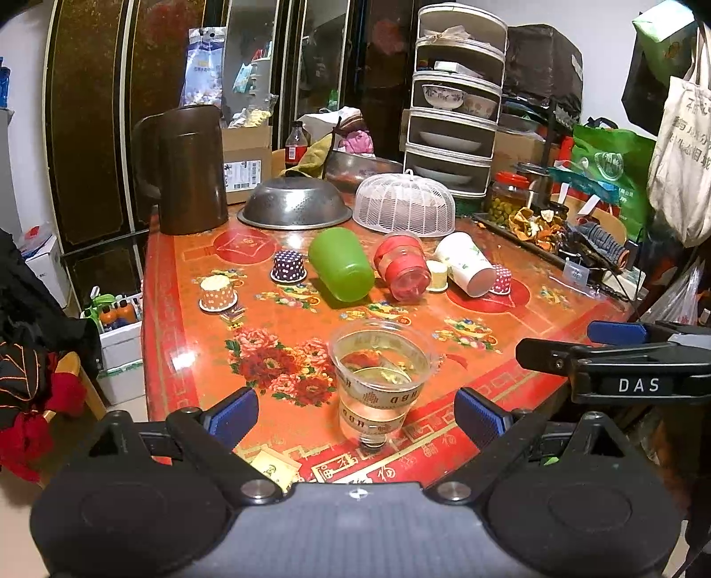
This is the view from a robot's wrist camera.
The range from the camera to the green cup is 37.9 centimetres.
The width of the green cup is 6.4 centimetres.
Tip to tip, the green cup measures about 10.0 centimetres.
